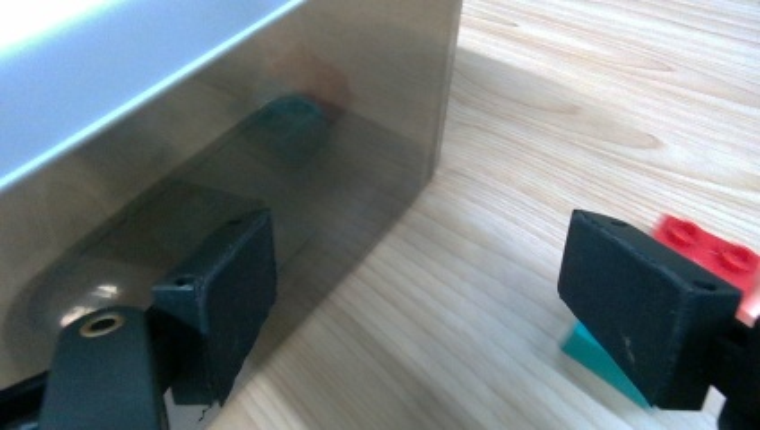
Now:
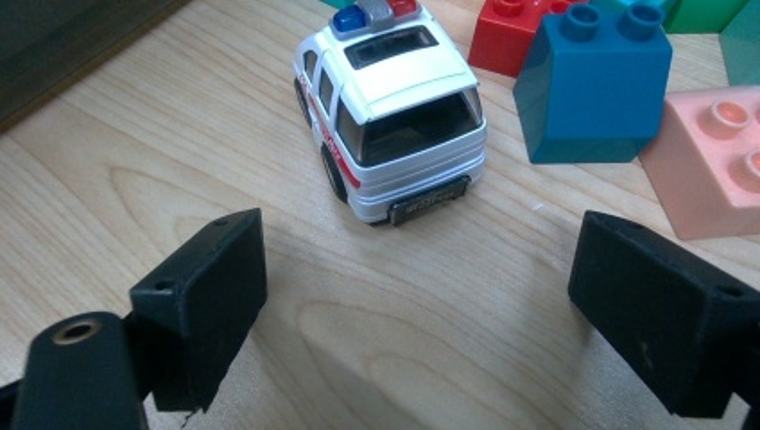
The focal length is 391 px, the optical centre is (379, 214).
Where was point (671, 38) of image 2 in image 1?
out of view
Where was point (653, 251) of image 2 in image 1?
on the gripper
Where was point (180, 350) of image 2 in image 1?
on the gripper
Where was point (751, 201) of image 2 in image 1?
out of view
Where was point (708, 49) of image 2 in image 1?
out of view
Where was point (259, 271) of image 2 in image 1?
on the gripper
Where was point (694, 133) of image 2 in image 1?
out of view
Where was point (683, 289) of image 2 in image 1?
on the gripper
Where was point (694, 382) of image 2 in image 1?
on the gripper
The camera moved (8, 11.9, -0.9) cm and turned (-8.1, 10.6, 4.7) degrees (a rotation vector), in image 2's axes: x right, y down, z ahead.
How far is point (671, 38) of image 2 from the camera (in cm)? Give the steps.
Match in image 1: out of view, so can't triangulate
Depth ≈ 14.7 cm
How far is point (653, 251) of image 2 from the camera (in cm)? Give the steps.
Match in image 1: it moves with the camera, so can't triangulate
Depth ≈ 6.7 cm
